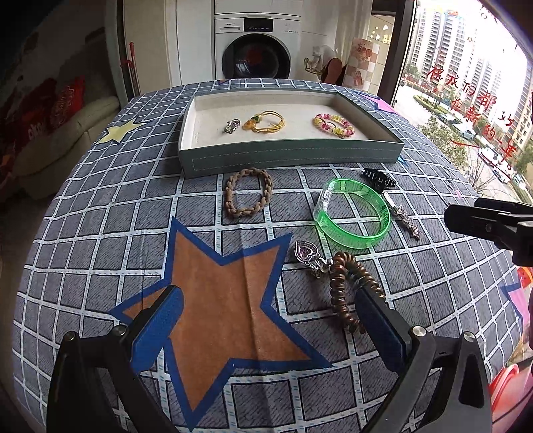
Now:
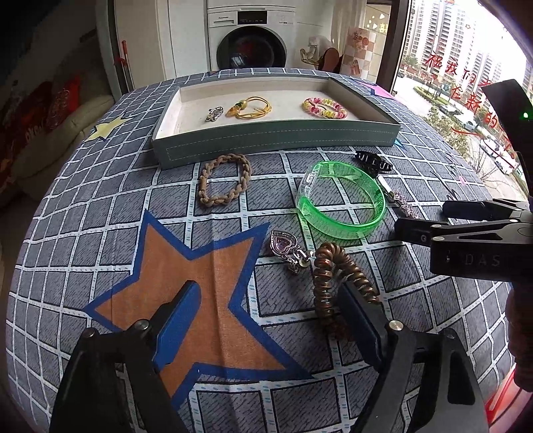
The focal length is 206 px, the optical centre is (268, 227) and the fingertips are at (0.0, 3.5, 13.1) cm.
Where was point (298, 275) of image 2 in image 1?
[319, 279]
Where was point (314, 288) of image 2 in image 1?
[331, 289]
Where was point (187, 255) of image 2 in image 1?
[218, 261]
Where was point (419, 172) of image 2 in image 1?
[419, 187]
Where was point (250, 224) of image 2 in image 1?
[275, 234]
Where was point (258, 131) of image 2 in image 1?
[277, 148]
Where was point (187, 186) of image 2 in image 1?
[213, 196]
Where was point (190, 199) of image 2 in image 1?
[217, 209]
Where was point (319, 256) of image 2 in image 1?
[334, 263]
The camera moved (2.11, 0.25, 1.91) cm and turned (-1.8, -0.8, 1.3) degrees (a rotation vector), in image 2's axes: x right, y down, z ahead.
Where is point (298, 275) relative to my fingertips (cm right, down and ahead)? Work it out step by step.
Match in image 1: (319, 279)
Lens distortion: too large to triangulate
Depth ≈ 12.7 cm
Right of the camera = (x - centre x) * depth / focal length = (298 - 268) * 12.7 / 206 = 1.8 cm
Down from the camera = (y - centre y) * depth / focal length = (275 - 227) * 12.7 / 206 = 3.0 cm
From the fingertips = (right, down, depth) - fingertips = (1.8, 3.0, 12.7) - (0.0, 3.5, 13.1) = (1.8, -0.5, -0.4) cm
Would closing now pinch that exact spot? yes
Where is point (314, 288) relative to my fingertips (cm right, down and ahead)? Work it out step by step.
Match in image 1: (331, 289)
Lens distortion: too large to triangulate
Depth ≈ 11.4 cm
Right of the camera = (x - centre x) * depth / focal length = (314 - 268) * 11.4 / 206 = 2.5 cm
Down from the camera = (y - centre y) * depth / focal length = (288 - 227) * 11.4 / 206 = 3.4 cm
From the fingertips = (right, down, depth) - fingertips = (2.5, 3.4, 11.4) - (0.0, 3.5, 13.1) = (2.5, -0.1, -1.7) cm
Would closing now pinch that exact spot? maybe
